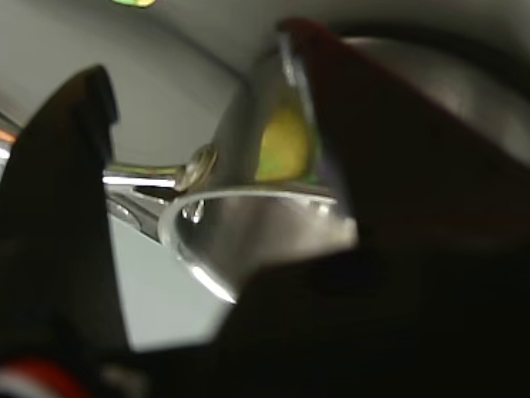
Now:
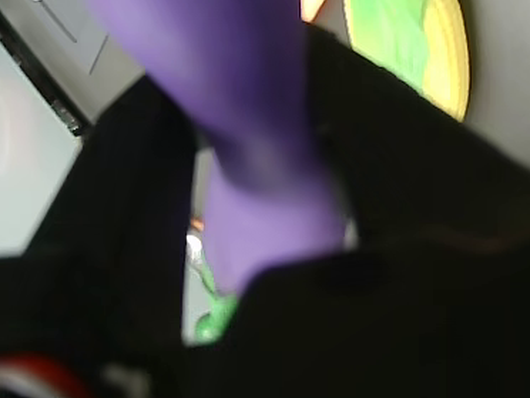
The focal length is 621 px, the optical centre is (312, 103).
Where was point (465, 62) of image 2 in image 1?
out of view
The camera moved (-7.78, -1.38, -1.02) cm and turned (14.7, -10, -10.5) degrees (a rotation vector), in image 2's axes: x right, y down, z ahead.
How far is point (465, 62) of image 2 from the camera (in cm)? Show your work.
Match in image 1: out of view, so can't triangulate
Depth by eye ≈ 26.8 cm
